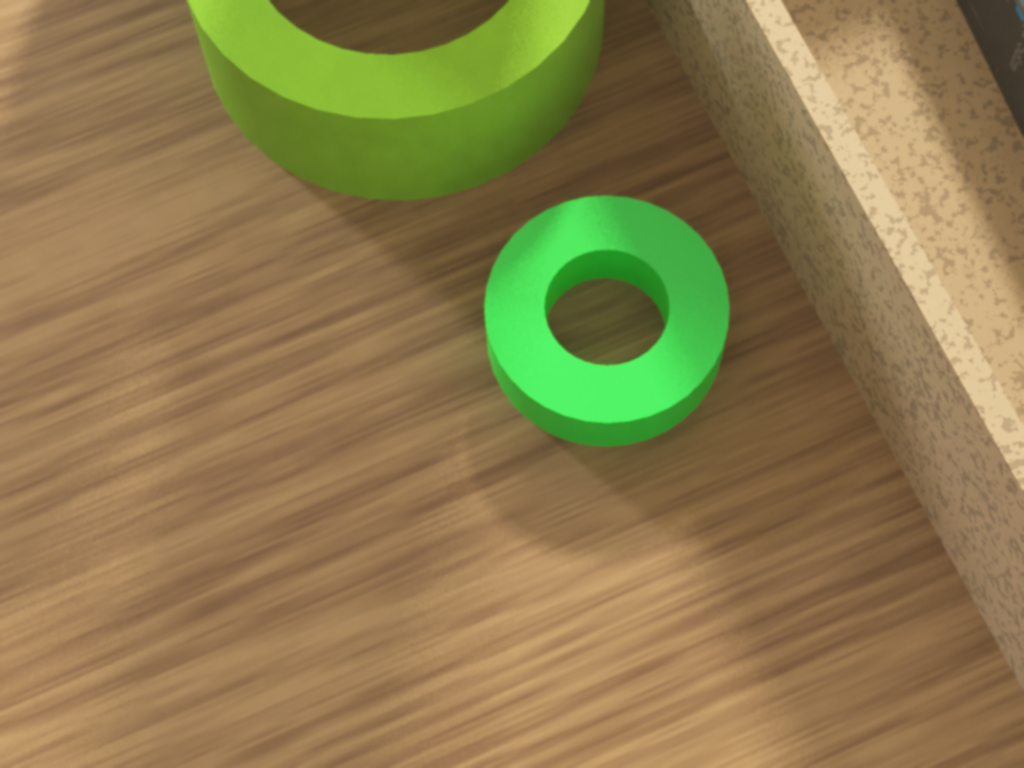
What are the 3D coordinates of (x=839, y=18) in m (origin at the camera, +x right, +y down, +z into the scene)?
(0.090, -0.101, 0.596)

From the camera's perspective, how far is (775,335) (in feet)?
1.861

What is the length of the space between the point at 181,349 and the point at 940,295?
0.658 ft

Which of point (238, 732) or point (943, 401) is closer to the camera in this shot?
point (943, 401)

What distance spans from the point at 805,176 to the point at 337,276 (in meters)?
0.129

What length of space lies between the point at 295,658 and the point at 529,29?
168mm

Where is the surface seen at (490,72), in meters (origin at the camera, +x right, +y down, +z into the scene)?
(-0.005, -0.078, 0.541)

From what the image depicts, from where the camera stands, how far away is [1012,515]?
48.7 centimetres

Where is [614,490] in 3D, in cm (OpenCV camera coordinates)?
(2.6, 2.7, 55.3)

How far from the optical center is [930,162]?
22.84 inches

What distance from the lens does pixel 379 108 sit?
1.766 ft

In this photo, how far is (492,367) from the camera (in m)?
0.564

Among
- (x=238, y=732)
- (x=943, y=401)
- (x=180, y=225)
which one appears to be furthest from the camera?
(x=180, y=225)

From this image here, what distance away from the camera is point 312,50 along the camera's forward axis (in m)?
0.544

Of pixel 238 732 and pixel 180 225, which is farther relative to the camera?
pixel 180 225

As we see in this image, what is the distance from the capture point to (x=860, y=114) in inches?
23.05

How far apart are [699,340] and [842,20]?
11.0 cm

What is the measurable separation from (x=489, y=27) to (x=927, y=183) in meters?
0.126

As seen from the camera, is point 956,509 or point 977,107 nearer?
point 956,509

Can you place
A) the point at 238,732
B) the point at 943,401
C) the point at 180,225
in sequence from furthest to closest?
the point at 180,225, the point at 238,732, the point at 943,401

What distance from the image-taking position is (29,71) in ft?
1.961

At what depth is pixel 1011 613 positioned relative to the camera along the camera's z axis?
51.7cm

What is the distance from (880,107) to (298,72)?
16.0 centimetres
